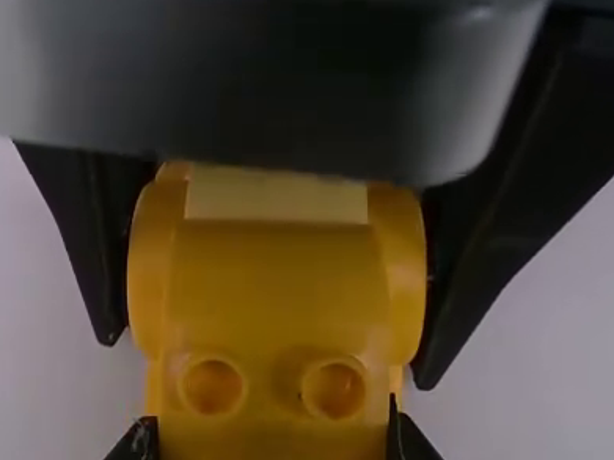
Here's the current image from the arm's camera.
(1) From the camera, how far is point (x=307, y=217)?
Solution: Maybe 0.101 metres.
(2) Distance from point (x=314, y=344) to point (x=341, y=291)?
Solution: I get 0.009 metres.
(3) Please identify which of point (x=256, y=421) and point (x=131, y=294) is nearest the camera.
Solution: Should be point (x=256, y=421).
